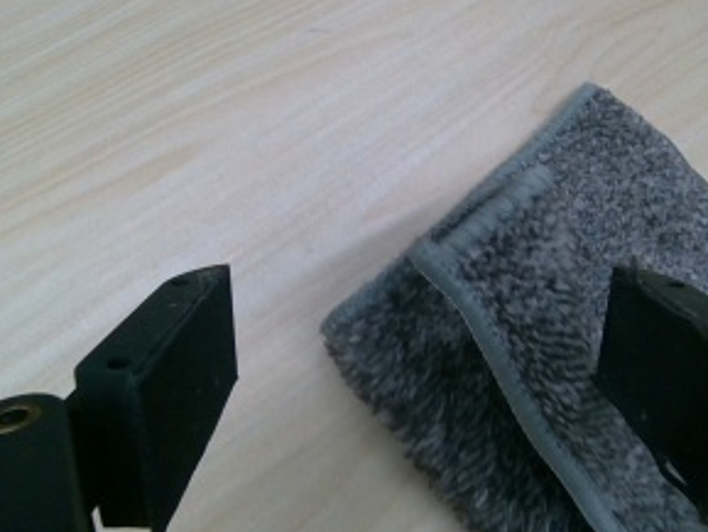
[INFO] estimated depth of the point at (665, 231): 17 cm
[INFO] lens-to-point at (665, 33) distance: 20 cm
[INFO] depth reading for the point at (45, 253): 19 cm
[INFO] depth at the point at (77, 292): 18 cm
[INFO] the point at (385, 40) range from camera: 20 cm
[INFO] the point at (160, 167) depth estimate: 19 cm
